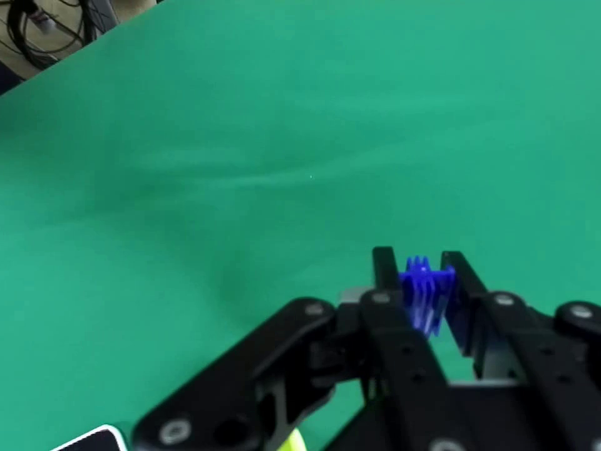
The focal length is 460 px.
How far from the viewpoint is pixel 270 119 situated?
0.468 metres

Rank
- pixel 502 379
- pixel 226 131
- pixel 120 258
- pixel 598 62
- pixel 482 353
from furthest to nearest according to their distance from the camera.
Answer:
pixel 598 62 > pixel 226 131 > pixel 120 258 > pixel 482 353 > pixel 502 379

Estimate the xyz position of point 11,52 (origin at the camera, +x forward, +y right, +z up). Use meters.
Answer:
(1.269, -0.750, 0.452)

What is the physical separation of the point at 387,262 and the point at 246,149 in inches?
12.79

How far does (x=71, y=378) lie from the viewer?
0.373 metres

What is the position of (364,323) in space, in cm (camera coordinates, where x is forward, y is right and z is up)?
(11.7, 1.7, -2.5)

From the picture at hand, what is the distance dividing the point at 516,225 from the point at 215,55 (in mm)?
362

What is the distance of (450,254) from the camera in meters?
0.159

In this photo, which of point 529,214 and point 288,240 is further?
point 529,214

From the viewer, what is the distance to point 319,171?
1.507 ft

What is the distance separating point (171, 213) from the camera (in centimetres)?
42.4

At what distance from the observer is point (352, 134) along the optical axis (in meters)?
0.477

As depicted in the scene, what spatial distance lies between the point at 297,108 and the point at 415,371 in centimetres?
41.6

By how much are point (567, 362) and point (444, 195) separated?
400mm

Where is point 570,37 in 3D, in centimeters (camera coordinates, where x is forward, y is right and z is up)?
(56.4, 34.6, 24.1)

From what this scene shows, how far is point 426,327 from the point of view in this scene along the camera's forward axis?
15.5 centimetres

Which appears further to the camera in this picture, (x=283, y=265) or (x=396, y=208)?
(x=396, y=208)

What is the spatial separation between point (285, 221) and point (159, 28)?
0.237 m

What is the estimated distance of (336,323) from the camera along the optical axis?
0.399 feet

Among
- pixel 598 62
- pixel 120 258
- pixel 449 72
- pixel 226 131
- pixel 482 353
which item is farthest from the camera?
pixel 598 62

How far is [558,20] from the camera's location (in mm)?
569

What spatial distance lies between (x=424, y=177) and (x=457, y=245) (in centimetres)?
7.9

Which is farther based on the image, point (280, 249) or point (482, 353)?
point (280, 249)
